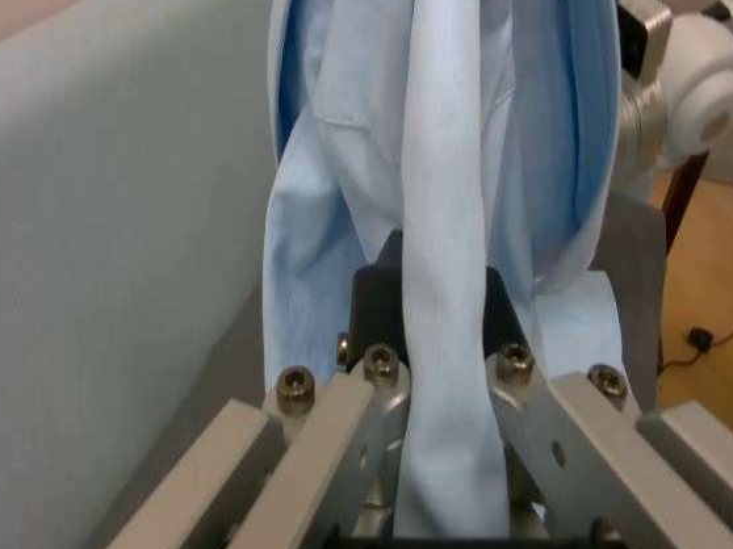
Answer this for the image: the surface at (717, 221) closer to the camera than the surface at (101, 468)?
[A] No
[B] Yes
A
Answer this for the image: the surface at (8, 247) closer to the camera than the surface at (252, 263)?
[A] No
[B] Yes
B
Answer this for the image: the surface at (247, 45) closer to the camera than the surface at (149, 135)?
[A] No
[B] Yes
A
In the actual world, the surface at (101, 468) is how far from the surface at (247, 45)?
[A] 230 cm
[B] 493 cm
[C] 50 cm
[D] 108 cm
C
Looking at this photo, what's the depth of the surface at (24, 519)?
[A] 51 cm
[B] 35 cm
A
